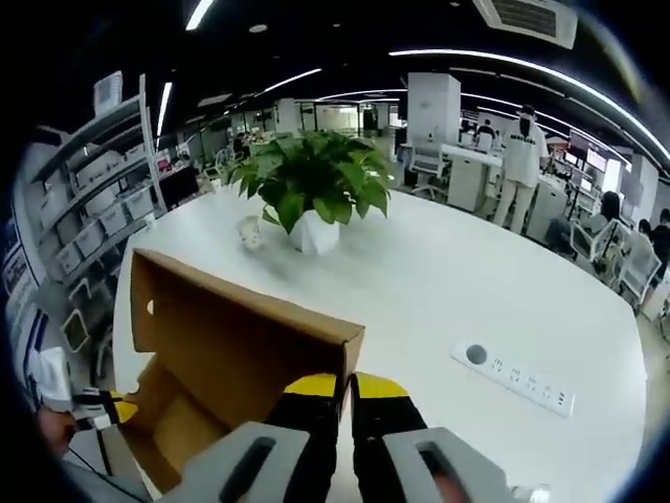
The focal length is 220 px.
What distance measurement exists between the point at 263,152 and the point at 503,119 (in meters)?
6.50

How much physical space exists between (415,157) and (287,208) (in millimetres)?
2967

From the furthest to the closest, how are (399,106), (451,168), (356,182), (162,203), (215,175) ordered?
(399,106), (215,175), (451,168), (162,203), (356,182)

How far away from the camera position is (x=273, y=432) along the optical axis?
0.05 metres

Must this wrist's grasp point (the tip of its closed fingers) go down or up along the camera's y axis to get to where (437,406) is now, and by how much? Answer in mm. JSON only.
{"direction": "down", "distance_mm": 140}

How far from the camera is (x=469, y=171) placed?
229.7 centimetres

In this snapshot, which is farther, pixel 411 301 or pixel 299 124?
pixel 299 124

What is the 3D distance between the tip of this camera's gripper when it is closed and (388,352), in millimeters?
232

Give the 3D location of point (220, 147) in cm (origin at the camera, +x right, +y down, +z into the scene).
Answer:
(-342.7, -334.7, 457.7)

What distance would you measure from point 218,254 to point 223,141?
6.00 m

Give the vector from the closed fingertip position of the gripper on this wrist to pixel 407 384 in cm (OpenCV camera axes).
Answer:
(8.0, 11.4, 16.4)

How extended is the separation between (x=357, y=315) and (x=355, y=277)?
11.2 centimetres

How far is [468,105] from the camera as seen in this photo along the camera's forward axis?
399.5 cm

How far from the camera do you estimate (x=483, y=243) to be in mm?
590

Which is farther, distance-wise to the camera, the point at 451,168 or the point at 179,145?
the point at 179,145

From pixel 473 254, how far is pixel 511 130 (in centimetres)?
219.6

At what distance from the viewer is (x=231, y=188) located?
1235mm

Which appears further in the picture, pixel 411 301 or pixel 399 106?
pixel 399 106

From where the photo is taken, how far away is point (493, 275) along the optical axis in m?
0.47

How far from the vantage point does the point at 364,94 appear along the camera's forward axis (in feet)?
14.52

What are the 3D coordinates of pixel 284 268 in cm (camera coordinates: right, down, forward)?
(-15.3, -0.5, 52.5)

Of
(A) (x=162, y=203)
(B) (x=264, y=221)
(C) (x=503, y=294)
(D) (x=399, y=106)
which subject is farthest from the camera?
(D) (x=399, y=106)

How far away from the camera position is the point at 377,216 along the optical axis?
2.416 ft

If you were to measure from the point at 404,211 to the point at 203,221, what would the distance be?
0.85m

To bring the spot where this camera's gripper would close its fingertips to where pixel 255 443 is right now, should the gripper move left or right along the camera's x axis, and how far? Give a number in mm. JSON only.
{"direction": "left", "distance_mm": 39}

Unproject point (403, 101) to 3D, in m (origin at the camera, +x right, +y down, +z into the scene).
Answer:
(1.405, -4.217, 4.173)

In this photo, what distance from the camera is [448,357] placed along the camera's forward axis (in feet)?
1.04
